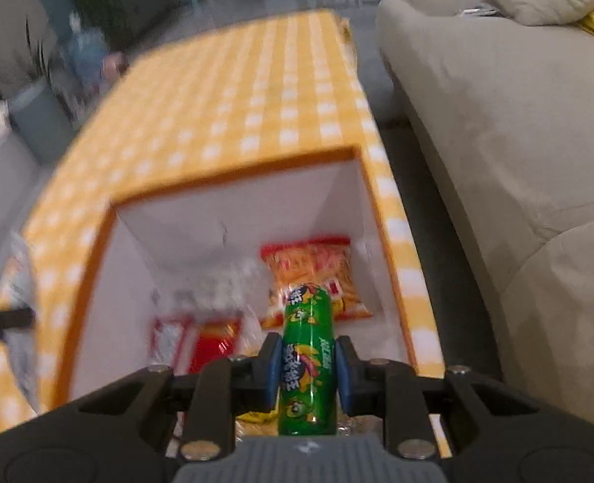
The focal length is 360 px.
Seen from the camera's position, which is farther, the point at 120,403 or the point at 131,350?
the point at 131,350

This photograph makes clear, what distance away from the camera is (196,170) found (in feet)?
1.59

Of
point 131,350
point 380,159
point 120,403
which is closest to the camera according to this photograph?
point 120,403

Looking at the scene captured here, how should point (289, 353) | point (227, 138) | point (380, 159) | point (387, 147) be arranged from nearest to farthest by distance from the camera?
point (289, 353)
point (380, 159)
point (227, 138)
point (387, 147)

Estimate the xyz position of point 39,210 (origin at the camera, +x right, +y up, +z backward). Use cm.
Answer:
(-45.8, 6.0, -53.7)

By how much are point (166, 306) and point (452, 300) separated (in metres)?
0.62

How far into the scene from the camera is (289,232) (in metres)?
0.33

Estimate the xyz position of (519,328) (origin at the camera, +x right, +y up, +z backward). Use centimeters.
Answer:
(28.9, -11.1, -40.6)

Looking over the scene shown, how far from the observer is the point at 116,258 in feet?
0.91

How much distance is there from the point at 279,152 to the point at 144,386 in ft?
1.38

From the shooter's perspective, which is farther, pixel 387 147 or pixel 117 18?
pixel 117 18

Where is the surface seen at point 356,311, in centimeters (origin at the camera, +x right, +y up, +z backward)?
(4.5, -5.2, -27.1)

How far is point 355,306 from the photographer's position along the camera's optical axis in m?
0.27

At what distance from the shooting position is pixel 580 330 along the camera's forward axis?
0.958ft

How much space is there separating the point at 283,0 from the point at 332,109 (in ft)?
9.16

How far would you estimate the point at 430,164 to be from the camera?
0.76 m

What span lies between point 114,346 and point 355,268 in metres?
0.21

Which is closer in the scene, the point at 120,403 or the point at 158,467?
the point at 158,467

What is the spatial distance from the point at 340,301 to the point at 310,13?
0.91 m

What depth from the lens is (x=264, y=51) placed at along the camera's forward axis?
2.402ft

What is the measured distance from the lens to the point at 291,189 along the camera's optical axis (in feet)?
0.97

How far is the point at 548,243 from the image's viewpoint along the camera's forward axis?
360mm

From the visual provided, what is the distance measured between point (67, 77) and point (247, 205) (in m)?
2.67
